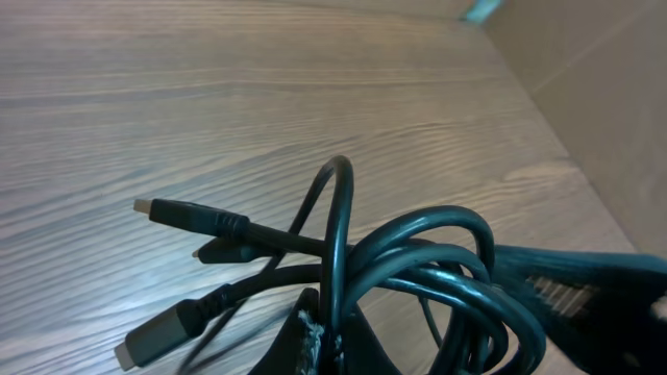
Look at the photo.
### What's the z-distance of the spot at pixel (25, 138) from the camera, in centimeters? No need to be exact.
30cm

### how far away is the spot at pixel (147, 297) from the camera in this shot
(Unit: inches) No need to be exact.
11in

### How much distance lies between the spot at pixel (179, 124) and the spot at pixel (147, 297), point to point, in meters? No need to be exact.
0.18m

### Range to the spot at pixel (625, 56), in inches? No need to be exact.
23in

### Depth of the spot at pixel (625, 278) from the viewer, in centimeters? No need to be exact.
15cm

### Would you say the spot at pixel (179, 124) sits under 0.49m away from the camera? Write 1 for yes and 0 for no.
1

